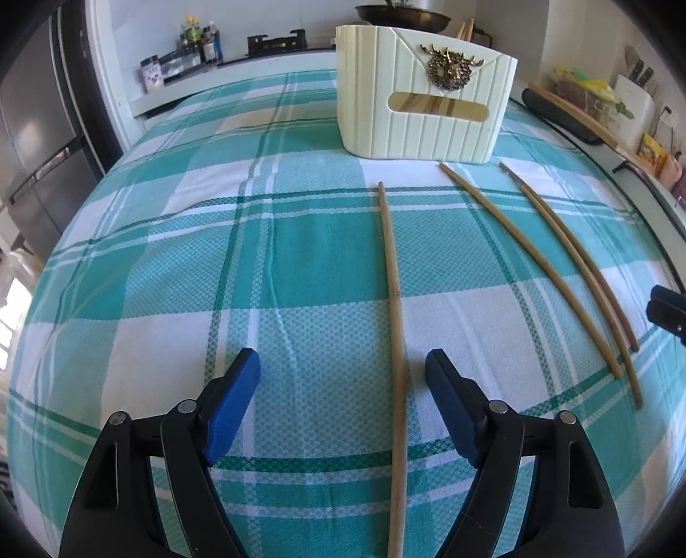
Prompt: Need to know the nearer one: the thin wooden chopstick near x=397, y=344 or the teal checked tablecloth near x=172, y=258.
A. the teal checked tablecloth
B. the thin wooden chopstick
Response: B. the thin wooden chopstick

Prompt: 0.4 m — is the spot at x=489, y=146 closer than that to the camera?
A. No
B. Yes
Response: B. Yes

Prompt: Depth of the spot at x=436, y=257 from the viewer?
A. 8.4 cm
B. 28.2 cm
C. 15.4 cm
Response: C. 15.4 cm

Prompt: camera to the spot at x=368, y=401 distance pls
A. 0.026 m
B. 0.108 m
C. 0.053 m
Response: B. 0.108 m

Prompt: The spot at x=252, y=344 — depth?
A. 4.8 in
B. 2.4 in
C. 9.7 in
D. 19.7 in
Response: A. 4.8 in

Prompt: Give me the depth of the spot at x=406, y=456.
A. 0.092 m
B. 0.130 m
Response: A. 0.092 m

